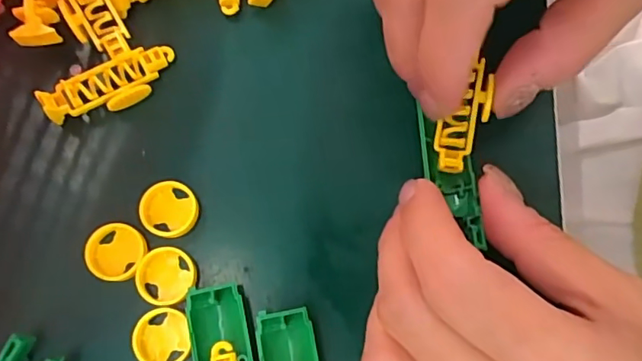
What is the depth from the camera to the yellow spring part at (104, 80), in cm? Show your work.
Edge pixels: (42, 111), (175, 53)
Actual size parallel to the image plane ≈ 5.2 cm
Apparent size = √((175 - 42)² + (111 - 53)²) = 145 px
Focal length ≈ 520 px
Distance from the camera = focal length · actual size / apparent size = 520 · 5.2 / 145 = 18.6 cm
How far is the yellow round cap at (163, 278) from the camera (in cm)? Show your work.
Edge pixels: (134, 276), (197, 276)
Actual size parallel to the image plane ≈ 2.1 cm
Apparent size = 197 - 134 = 63 px
Distance from the camera = focal length · actual size / apparent size = 520 · 2.1 / 63 = 17.3 cm
